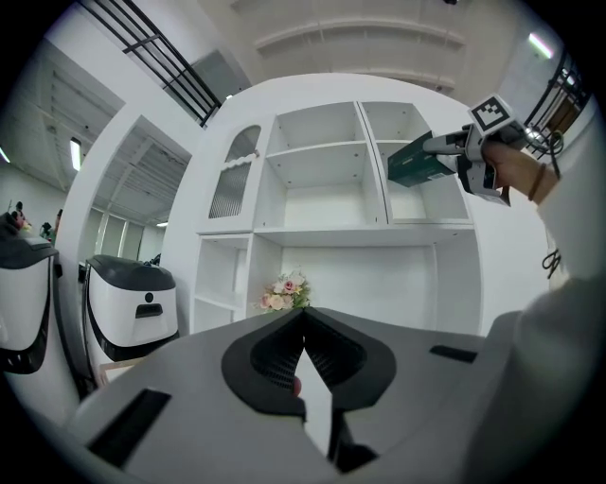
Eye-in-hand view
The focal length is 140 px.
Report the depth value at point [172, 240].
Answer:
approx. 0.998 meters
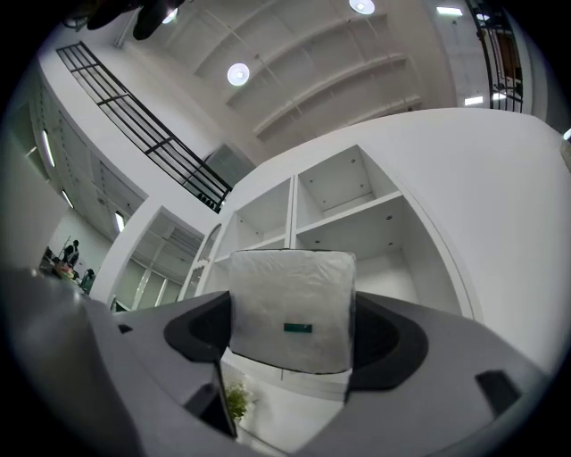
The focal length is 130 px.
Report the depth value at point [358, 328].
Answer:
approx. 0.065 meters
